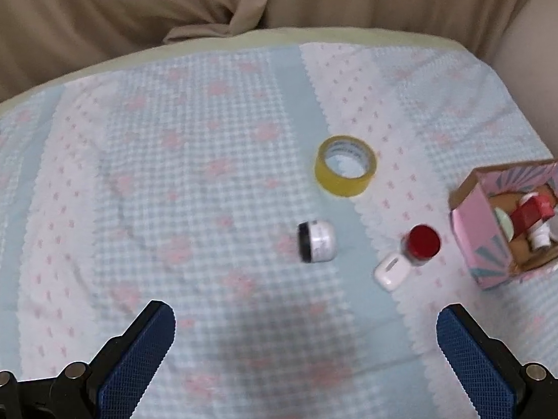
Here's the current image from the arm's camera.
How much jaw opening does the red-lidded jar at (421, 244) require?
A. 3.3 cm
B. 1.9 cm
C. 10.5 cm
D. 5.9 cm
D.
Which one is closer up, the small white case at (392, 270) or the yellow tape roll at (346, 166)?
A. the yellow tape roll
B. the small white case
B.
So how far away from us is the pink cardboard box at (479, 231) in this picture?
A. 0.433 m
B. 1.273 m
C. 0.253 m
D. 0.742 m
A.
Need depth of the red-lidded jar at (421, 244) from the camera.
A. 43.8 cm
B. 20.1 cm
A.
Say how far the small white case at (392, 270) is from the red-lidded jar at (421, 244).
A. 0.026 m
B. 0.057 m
B.
